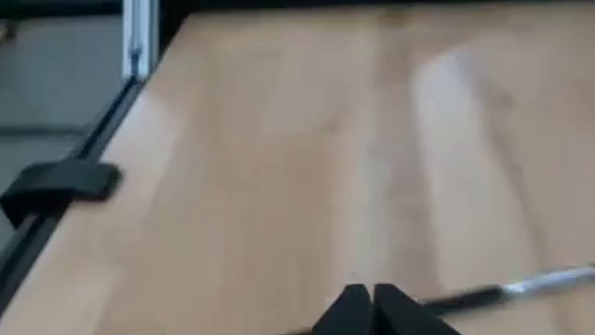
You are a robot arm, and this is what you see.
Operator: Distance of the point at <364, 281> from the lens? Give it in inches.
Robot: 8.5
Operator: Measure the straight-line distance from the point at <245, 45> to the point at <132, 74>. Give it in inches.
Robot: 3.4
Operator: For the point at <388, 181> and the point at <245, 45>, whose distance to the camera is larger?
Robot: point at <245, 45>
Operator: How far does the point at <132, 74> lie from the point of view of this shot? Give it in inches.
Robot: 15.0
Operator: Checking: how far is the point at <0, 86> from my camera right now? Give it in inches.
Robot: 86.7
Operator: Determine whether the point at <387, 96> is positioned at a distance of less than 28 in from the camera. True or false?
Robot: True
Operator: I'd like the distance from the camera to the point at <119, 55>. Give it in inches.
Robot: 16.5
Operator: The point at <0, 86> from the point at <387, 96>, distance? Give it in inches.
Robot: 89.0
